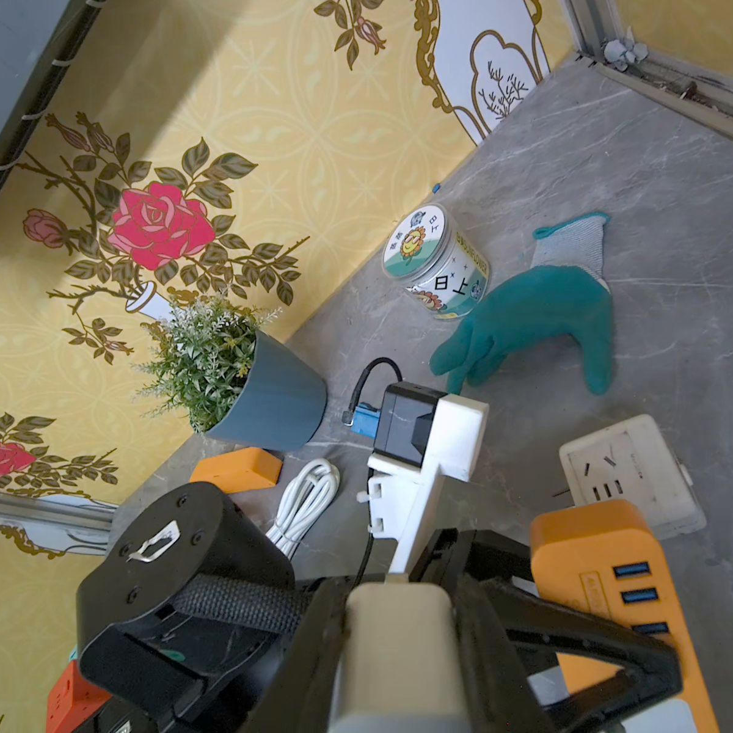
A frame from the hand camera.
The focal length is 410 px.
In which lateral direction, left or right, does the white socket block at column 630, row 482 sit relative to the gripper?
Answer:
With respect to the fingers, the white socket block at column 630, row 482 is located on the right.
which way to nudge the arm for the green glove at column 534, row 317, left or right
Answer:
From the hand's current position, the green glove at column 534, row 317 is to the right.
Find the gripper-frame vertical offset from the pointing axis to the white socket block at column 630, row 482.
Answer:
The TCP, moving up or down in the gripper's own frame to center on the white socket block at column 630, row 482, needs to go 0.070 meters down.
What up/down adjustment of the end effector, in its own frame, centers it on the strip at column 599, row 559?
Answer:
The TCP, moving up or down in the tool frame to center on the strip at column 599, row 559, needs to go 0.037 meters down.
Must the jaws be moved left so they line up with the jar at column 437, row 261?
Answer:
No
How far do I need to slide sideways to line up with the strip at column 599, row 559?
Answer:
Centering the tool tip on the strip at column 599, row 559 calls for a sideways translation of 0.075 meters right.
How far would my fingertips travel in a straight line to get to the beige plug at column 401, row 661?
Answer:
Distance from the claw tips to the beige plug at column 401, row 661 is estimated at 0.021 meters.
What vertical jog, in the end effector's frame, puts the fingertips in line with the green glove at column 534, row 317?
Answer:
The TCP, moving up or down in the gripper frame to center on the green glove at column 534, row 317, needs to go 0.030 meters down.
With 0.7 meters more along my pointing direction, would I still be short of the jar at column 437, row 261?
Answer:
No
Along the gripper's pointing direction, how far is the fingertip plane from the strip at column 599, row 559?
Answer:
The strip at column 599, row 559 lies ahead of the gripper tips, along the gripper axis, by 0.043 meters.
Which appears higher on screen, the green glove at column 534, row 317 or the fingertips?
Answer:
In the photo, the green glove at column 534, row 317 appears higher than the fingertips.
